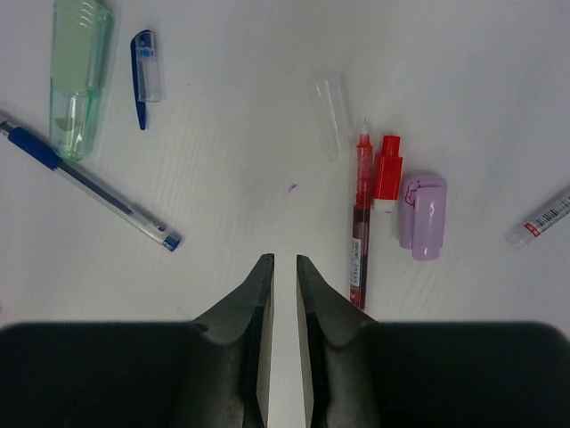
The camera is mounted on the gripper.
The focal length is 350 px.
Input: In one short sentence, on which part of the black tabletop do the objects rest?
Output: The surface on which the objects rest is white or pale grey, not black.
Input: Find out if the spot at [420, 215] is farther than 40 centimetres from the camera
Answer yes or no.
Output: no
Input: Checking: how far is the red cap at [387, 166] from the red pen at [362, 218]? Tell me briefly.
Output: ~3.3 centimetres
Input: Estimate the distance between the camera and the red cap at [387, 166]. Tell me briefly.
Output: 18.4 centimetres.
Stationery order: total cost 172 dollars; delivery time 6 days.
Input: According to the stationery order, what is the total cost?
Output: 172 dollars
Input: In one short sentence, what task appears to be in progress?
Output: The gripper appears to be picking up or sorting stationery items scattered on a white surface.
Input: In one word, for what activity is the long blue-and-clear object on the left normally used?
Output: Writing
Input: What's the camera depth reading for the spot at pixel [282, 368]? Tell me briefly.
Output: Roughly 23.6 centimetres from the viewpoint.
